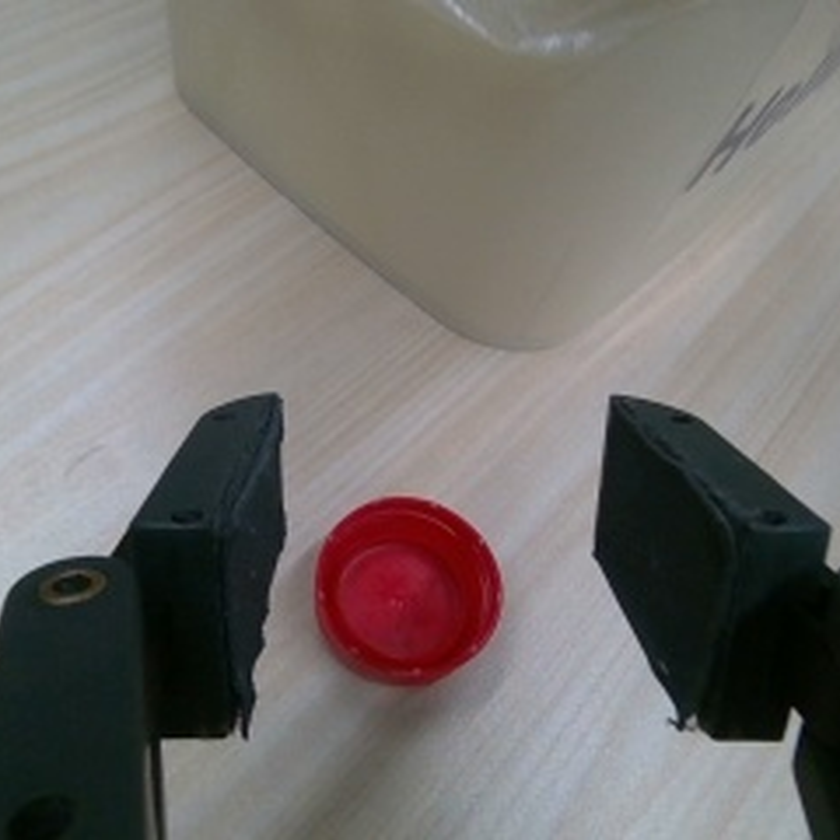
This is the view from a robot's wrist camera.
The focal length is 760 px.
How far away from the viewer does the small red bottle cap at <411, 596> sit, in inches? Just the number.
5.6
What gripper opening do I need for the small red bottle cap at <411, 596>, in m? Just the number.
0.033
